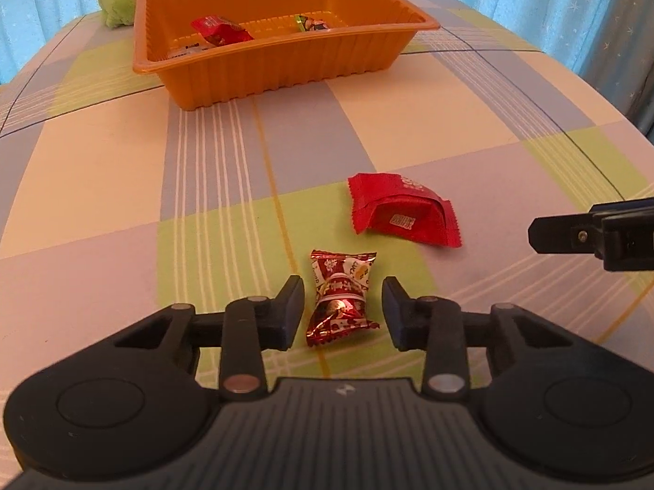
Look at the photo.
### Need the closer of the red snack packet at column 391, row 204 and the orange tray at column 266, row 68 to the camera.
the red snack packet

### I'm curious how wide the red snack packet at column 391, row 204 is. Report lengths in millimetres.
33 millimetres

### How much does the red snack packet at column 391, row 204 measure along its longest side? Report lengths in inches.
2.4 inches

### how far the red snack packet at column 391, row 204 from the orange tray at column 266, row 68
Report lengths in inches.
6.3 inches

